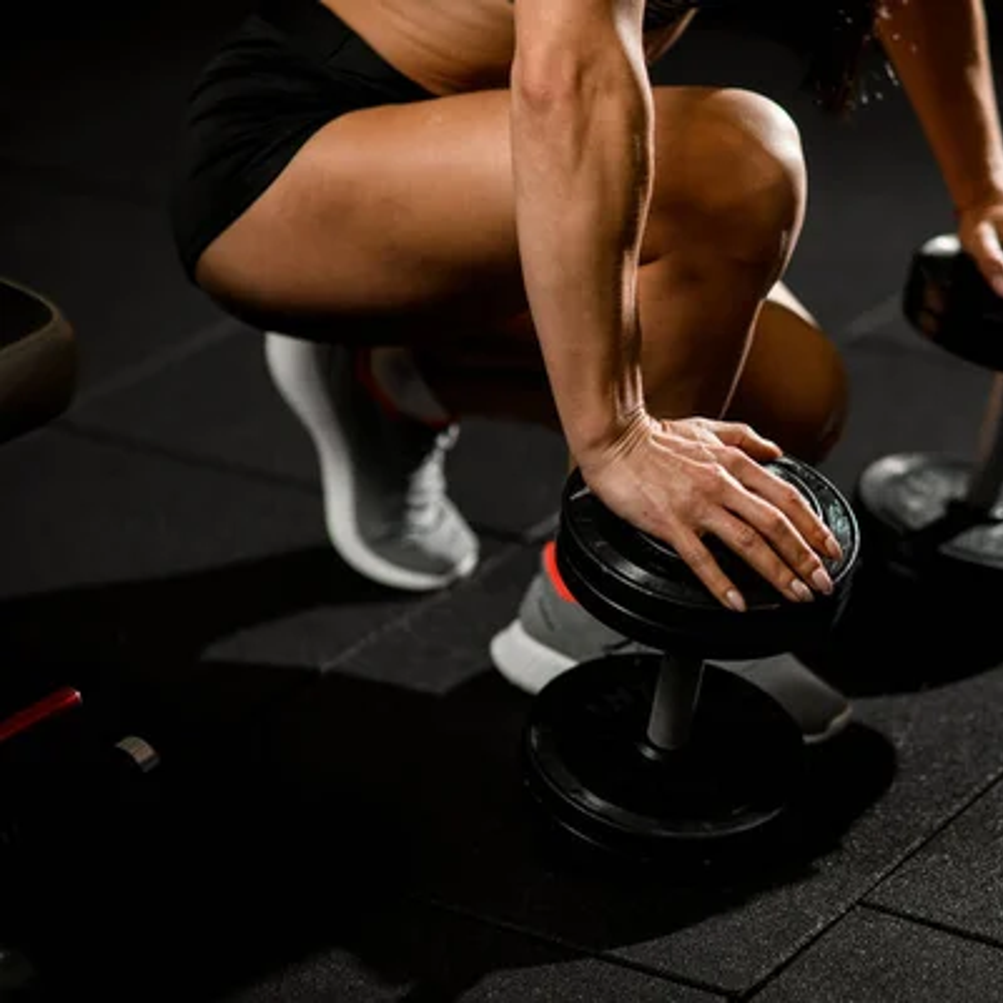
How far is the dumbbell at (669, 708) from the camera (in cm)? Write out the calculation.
Endpoints: (778, 458), (778, 836)
True size ≈ 23.8 cm
Size in pixels = 836 - 458 = 378 px
Focal length ≈ 3800 px
Depth = focal length × true size / size in pixels = 3800 × 23.8 / 378 = 239.3 cm
